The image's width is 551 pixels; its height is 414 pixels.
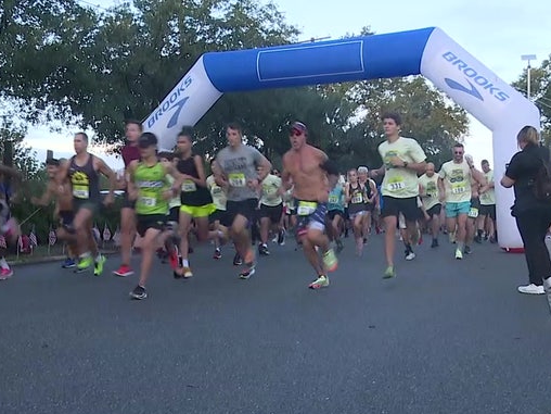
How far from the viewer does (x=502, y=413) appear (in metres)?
4.08

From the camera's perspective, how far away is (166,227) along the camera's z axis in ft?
31.0

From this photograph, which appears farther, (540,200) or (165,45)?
(165,45)

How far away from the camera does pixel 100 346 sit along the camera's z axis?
19.2 feet

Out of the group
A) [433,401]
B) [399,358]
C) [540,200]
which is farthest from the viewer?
[540,200]

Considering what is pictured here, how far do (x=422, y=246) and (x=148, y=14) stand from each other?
38.2 ft

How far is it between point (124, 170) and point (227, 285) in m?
2.15

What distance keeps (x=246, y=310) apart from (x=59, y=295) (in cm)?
251

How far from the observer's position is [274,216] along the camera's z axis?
1501 cm

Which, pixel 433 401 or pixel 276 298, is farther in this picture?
pixel 276 298

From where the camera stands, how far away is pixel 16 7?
16.9 metres

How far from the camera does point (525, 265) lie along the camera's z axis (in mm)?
12009

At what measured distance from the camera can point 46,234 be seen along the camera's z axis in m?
17.4

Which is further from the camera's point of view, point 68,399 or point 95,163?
point 95,163

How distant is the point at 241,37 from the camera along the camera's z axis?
25.8 m

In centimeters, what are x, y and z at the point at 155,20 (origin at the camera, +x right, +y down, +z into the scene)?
(-350, -545, 2471)

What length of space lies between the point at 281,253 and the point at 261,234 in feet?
4.37

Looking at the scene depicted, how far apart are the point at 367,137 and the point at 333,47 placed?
2656 centimetres

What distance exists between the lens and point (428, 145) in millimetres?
57727

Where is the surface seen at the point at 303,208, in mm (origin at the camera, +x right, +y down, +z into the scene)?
(301, 12, 9215)

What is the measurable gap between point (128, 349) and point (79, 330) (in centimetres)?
95

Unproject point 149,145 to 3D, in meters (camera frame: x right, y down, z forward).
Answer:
(-1.41, -0.69, 9.42)

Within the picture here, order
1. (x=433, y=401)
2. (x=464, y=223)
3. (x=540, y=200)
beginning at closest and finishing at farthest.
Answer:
1. (x=433, y=401)
2. (x=540, y=200)
3. (x=464, y=223)
